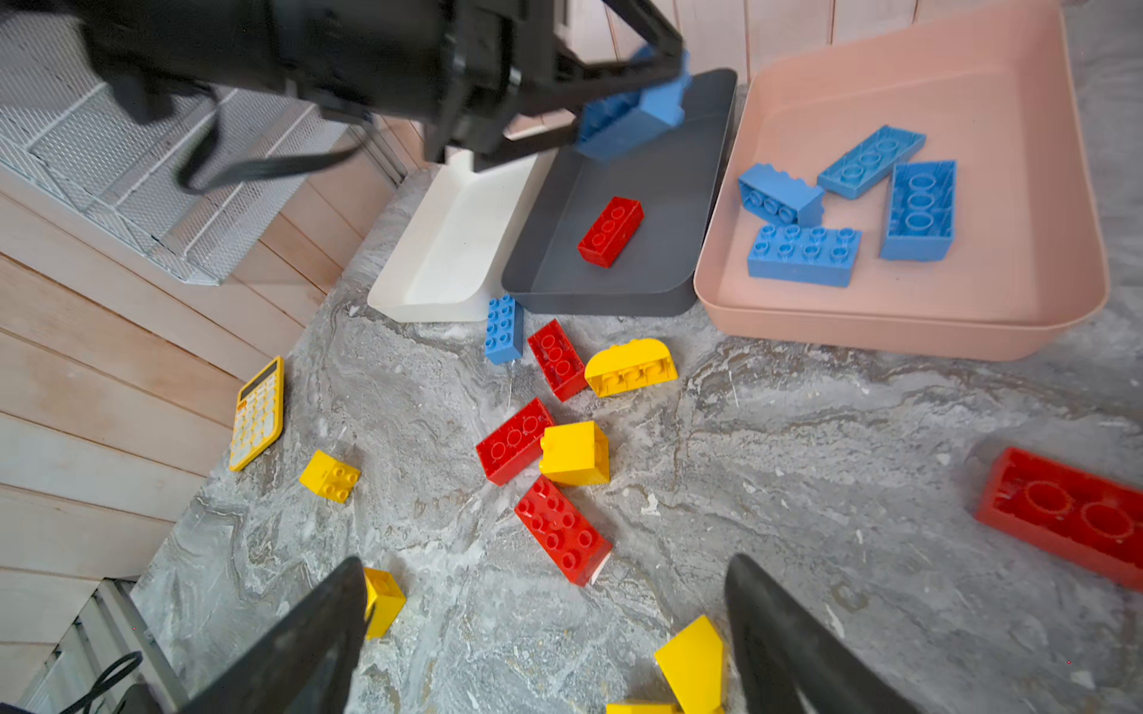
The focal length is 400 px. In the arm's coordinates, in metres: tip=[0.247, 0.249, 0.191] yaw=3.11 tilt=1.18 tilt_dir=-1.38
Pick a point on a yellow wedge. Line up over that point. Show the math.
Yellow wedge: at (693, 661)
Going straight down, the gripper lands at: (676, 629)
Error right in the picture ~ 0.006 m
Error up in the picture ~ -0.013 m
Picture right, in the arm's axes = (cos(yaw), sin(yaw)) = (cos(3.11), sin(3.11)) = (-1.000, 0.032)
Picture up, in the arm's axes = (-sin(yaw), cos(yaw)) = (-0.032, -1.000)
Move = error right * picture right + error up * picture up = 0.006 * (-1.000, 0.032) + (-0.013) * (-0.032, -1.000) = (-0.006, 0.013) m
Target = tip + move = (0.247, 0.249) + (-0.006, 0.013) = (0.241, 0.262) m
Distance to move = sqrt((-0.006)**2 + 0.013**2) = 0.014 m
Lined up already (within 0.02 m)? 0.014 < 0.02, so yes
